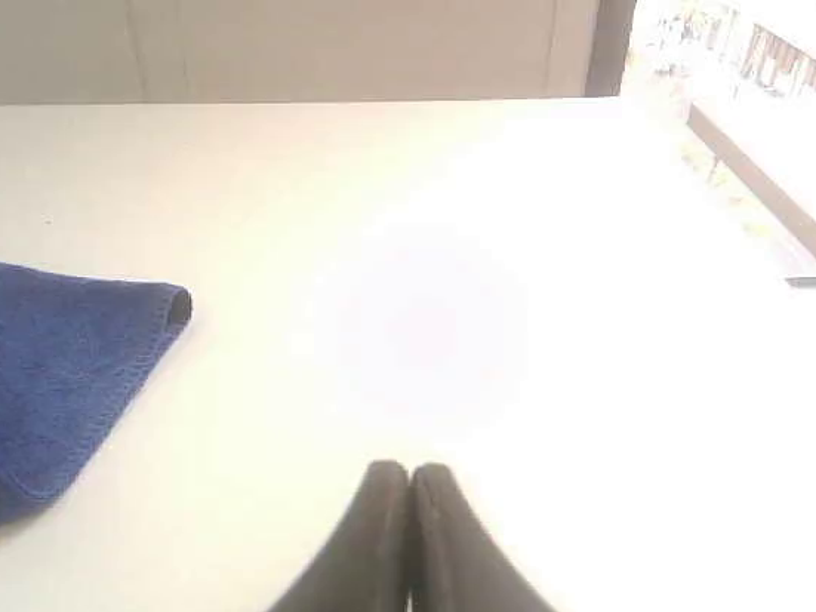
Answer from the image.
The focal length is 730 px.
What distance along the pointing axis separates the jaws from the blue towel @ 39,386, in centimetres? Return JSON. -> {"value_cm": 21.9}
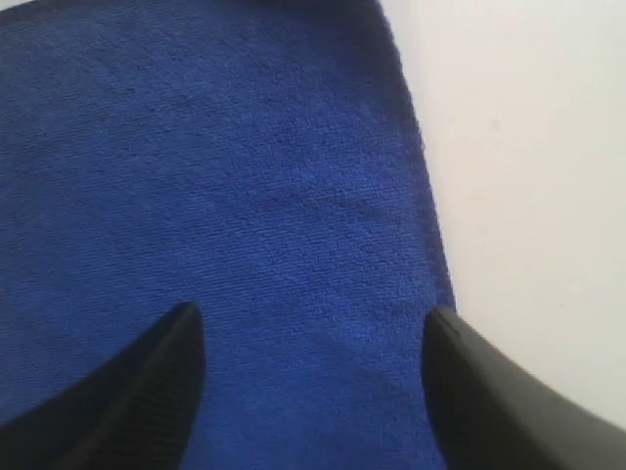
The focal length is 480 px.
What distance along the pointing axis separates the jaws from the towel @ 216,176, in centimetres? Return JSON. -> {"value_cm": 5.8}
